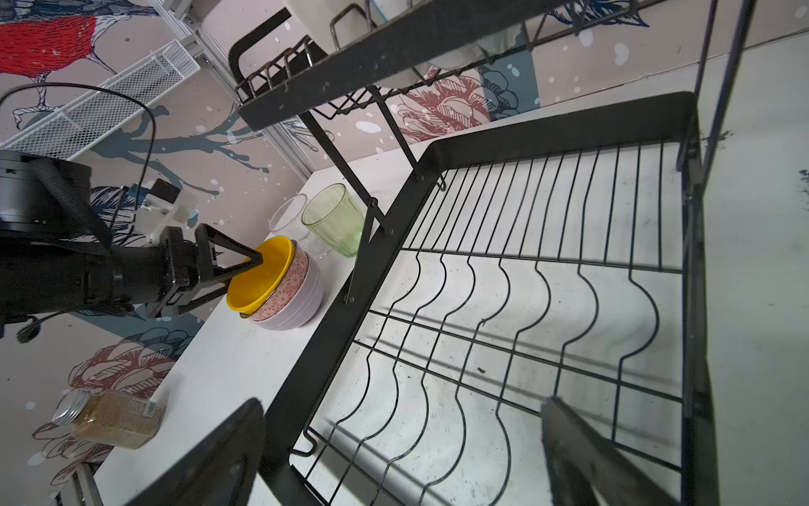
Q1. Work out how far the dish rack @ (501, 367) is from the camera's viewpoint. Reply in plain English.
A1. 238 mm, roughly.

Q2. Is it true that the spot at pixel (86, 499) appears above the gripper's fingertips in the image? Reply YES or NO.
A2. NO.

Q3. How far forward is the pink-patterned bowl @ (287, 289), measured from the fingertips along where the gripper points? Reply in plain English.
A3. 238 mm forward.

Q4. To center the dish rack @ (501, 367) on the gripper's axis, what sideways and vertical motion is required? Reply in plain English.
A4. Move 85 mm right and 103 mm down.

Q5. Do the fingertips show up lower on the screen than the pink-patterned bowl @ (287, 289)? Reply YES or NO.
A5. YES.

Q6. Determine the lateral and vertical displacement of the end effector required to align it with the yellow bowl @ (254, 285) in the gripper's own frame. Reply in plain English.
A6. Move 202 mm left and 132 mm down.

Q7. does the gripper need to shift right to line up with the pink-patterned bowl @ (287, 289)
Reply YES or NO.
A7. NO

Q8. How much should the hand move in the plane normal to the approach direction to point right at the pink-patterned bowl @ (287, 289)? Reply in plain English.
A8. It's 142 mm left and 116 mm down.

